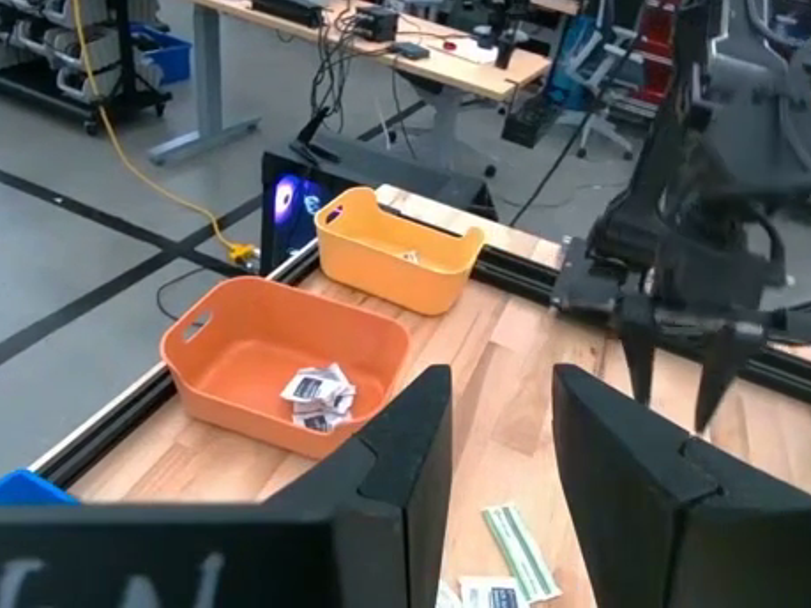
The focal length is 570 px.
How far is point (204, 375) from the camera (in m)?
0.554
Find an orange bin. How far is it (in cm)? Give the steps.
Location: (278, 331)
Opposite edges: (254, 438), (303, 292)
Apparent span = sqrt((303 - 254)^2 + (438 - 292)^2) = 154 px
Real span: about 15.4 cm
Depth = focal length * real span / apparent span = 570 * 15.4 / 154 = 57.0 cm
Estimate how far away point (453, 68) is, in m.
1.940
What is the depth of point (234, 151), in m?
2.816
